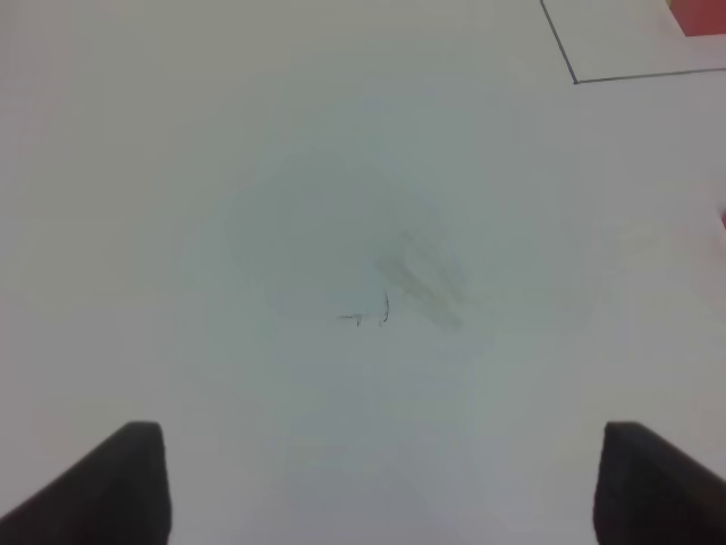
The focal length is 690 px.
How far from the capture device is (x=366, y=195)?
44.6 centimetres

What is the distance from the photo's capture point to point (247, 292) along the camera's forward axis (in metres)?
0.407

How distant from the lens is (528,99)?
1.618 ft

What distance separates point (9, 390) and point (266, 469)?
0.486ft

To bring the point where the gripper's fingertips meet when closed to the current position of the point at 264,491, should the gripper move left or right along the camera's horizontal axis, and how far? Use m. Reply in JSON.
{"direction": "left", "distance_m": 0.055}

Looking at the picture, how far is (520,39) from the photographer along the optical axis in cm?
52.8

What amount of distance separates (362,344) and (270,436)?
0.071 meters

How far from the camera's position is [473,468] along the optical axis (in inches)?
13.78

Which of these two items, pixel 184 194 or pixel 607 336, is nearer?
pixel 607 336

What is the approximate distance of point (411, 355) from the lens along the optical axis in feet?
1.260

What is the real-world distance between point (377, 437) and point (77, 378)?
0.166m

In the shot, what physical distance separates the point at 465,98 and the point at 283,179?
0.481 feet

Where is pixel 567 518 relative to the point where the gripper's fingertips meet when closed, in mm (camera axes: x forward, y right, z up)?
(212, 93, -86)

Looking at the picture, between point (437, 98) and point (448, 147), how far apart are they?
0.155 feet

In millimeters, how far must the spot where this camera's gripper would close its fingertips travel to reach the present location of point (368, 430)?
242

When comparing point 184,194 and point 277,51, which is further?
point 277,51

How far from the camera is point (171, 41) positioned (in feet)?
1.733

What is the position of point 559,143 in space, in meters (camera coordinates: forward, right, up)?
(0.470, 0.129, 0.091)

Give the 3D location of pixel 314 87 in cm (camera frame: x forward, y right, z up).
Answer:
(50.0, -4.0, 13.7)

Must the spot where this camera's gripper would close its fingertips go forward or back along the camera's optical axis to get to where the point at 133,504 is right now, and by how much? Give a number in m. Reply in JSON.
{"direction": "back", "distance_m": 0.018}

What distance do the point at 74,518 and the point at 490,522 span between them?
0.280 meters

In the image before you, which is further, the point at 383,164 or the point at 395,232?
the point at 383,164

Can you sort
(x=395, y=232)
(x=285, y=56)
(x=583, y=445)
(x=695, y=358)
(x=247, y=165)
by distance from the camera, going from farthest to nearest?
1. (x=285, y=56)
2. (x=247, y=165)
3. (x=395, y=232)
4. (x=695, y=358)
5. (x=583, y=445)

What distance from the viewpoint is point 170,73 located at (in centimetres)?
50.9

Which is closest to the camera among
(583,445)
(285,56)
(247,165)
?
(583,445)

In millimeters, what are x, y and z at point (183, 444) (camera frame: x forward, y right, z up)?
(357, -96, -86)

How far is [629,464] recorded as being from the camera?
0.358 feet
